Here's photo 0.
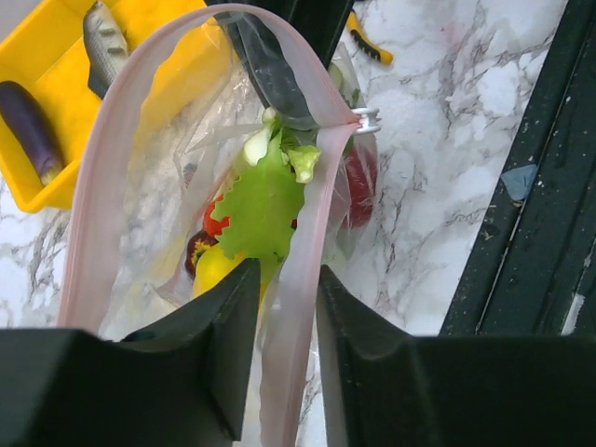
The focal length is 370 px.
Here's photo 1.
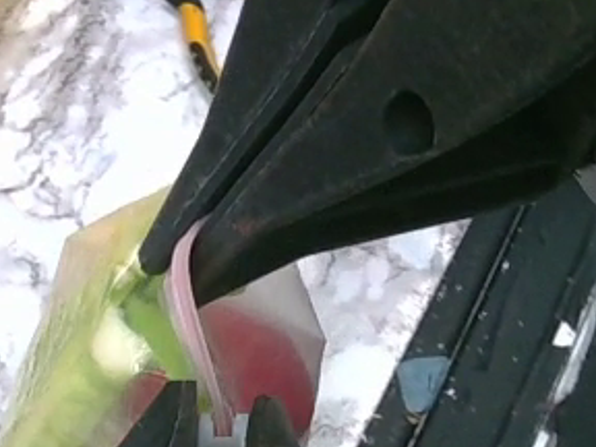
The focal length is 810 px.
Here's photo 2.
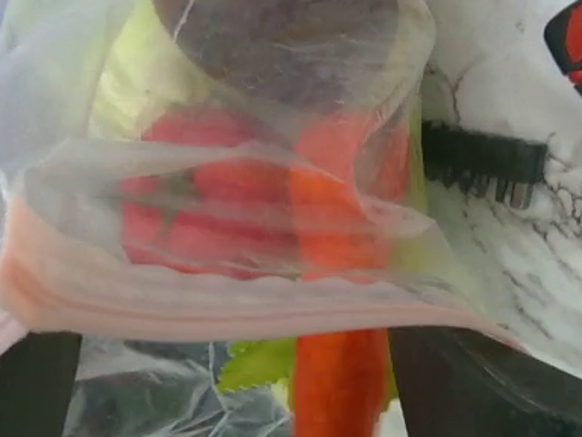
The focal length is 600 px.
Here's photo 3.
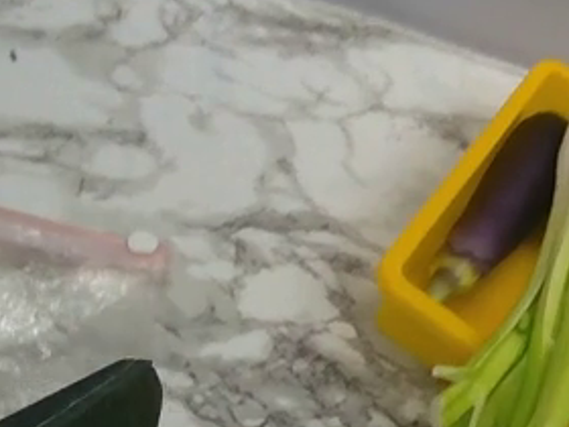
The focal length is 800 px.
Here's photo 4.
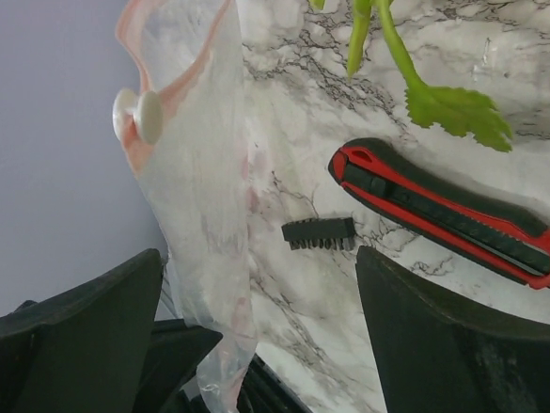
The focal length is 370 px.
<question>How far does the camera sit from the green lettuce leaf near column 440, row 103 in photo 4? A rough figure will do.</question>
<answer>142 millimetres</answer>
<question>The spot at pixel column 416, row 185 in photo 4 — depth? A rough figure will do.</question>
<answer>207 millimetres</answer>
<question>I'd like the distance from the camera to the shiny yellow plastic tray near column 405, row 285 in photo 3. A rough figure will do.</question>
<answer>416 millimetres</answer>
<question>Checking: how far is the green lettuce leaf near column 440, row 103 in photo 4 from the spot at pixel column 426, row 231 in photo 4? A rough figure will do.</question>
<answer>89 millimetres</answer>
